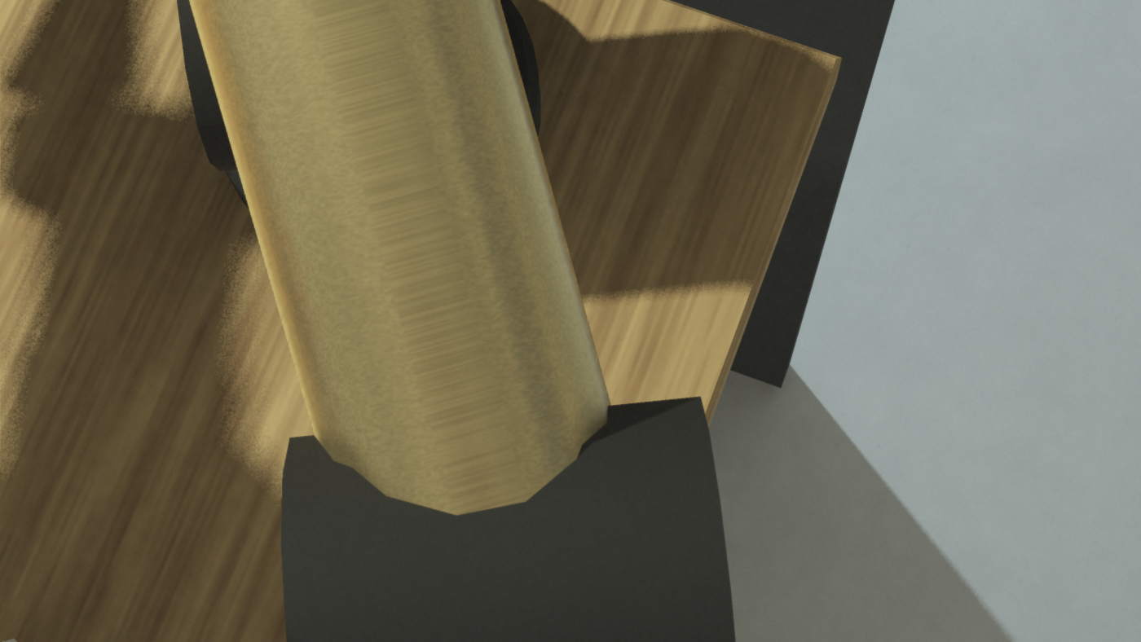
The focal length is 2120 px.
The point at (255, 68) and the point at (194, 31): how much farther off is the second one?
20.5 cm
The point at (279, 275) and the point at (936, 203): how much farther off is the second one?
108.5 cm
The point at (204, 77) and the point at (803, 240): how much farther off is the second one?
53.1 cm
